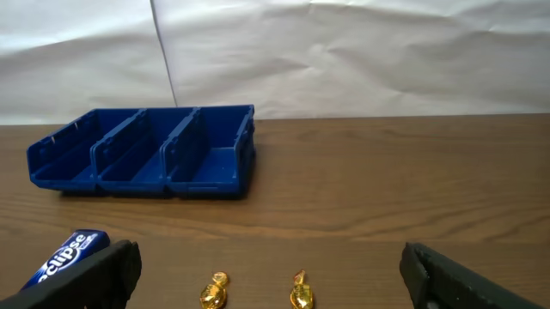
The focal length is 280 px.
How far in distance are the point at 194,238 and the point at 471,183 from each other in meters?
0.373

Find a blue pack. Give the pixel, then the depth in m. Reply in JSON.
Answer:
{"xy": [70, 256], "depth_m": 0.283}

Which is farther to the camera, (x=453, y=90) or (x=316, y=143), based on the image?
(x=453, y=90)

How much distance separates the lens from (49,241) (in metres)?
0.337

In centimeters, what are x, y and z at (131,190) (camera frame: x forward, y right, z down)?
(38.0, -19.2, 4.5)

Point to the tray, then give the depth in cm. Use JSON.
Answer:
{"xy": [210, 175], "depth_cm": 43.2}

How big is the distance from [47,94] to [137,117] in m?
0.360

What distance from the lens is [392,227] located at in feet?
1.065

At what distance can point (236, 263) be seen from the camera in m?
0.294

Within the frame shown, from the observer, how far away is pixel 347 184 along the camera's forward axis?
39.8cm

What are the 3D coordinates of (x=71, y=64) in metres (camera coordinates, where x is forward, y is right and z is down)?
(0.594, -0.429, -0.197)

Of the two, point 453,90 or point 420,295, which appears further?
point 453,90

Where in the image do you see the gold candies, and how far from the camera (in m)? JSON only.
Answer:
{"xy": [213, 291], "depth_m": 0.257}

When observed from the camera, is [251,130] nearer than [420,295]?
No

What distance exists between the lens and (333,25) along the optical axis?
0.498 m

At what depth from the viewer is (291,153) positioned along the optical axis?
485 millimetres

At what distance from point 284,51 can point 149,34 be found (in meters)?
0.262

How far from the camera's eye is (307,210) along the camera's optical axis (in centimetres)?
35.8

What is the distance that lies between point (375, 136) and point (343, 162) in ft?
0.373

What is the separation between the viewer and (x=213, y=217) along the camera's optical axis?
357 mm
